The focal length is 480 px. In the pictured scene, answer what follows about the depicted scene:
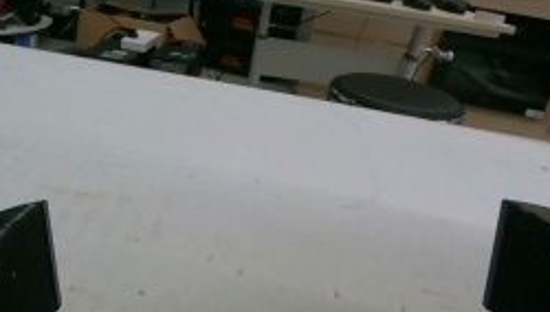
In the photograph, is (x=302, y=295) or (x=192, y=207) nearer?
(x=302, y=295)

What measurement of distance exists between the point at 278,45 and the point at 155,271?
1.748 meters

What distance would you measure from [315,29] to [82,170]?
7.800 feet

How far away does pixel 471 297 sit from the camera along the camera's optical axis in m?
0.224

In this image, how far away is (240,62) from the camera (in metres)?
2.825

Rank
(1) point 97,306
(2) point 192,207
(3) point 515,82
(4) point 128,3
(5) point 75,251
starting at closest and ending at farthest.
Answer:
(1) point 97,306 → (5) point 75,251 → (2) point 192,207 → (3) point 515,82 → (4) point 128,3

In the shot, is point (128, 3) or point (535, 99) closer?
point (535, 99)

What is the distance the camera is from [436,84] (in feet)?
8.480

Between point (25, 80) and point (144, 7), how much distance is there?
2986mm

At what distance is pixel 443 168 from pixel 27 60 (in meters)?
0.365

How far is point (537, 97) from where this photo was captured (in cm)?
264.3

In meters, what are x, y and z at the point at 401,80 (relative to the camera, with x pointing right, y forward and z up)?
(0.324, 1.312, 0.195)

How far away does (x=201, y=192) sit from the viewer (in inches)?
10.36

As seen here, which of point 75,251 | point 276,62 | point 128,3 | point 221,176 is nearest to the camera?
point 75,251

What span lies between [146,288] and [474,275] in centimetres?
16.0

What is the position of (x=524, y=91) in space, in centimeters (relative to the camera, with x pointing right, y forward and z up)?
(126.9, 264.4, 32.5)

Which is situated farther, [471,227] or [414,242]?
[471,227]

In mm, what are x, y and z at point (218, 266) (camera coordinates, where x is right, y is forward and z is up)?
(-25, 206, -49)

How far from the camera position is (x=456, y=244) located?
26.6cm

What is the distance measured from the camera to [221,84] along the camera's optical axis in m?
0.457

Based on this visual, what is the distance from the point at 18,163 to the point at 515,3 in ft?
8.625

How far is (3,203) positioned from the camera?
21.5 cm

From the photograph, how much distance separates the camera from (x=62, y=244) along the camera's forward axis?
196 millimetres
